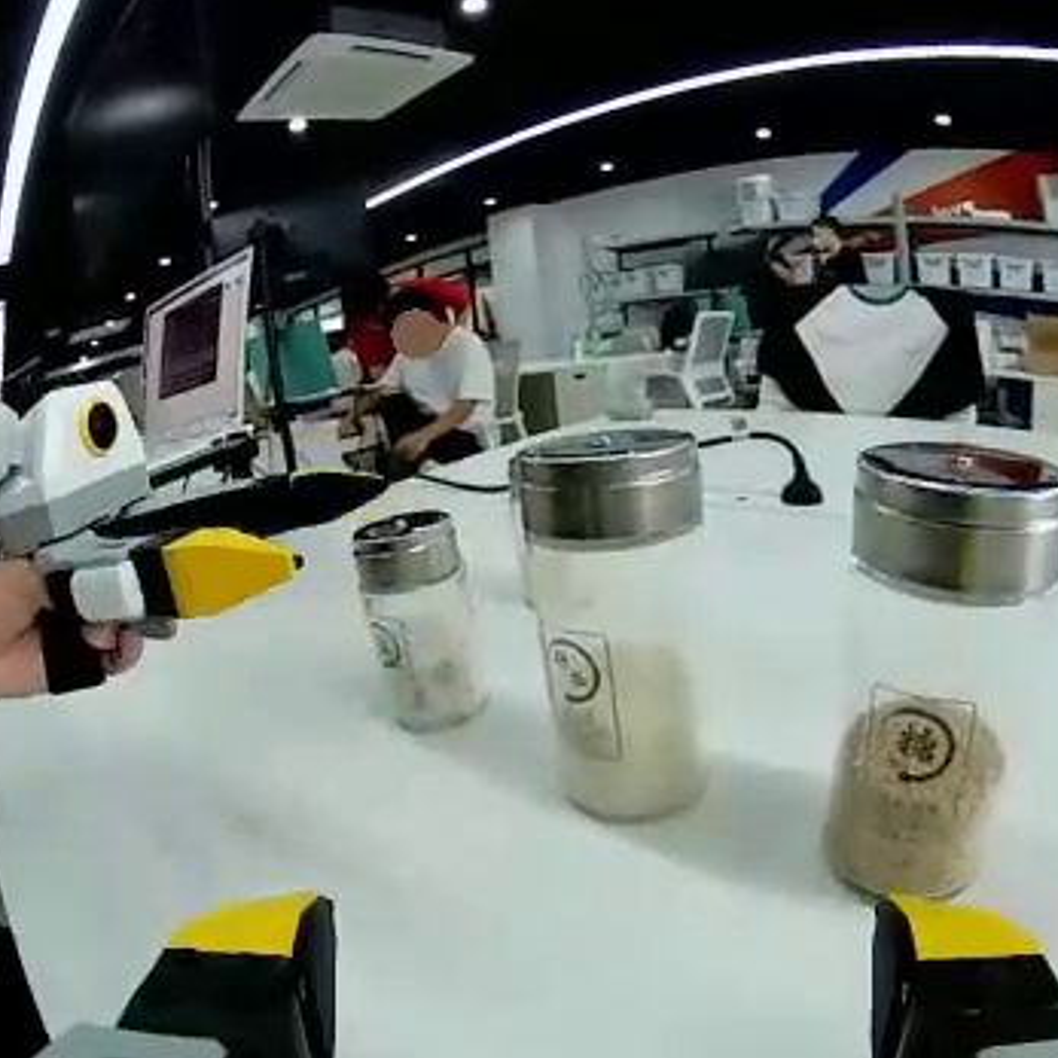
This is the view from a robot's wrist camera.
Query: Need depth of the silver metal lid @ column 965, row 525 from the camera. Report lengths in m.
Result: 0.113 meters.
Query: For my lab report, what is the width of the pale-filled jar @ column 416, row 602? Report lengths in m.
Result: 0.044 meters.
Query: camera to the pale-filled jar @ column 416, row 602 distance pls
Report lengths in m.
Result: 0.248 meters.
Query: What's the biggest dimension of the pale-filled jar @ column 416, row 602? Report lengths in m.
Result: 0.092 meters.
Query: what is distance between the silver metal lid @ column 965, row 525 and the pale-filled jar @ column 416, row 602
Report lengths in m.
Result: 0.200 meters.
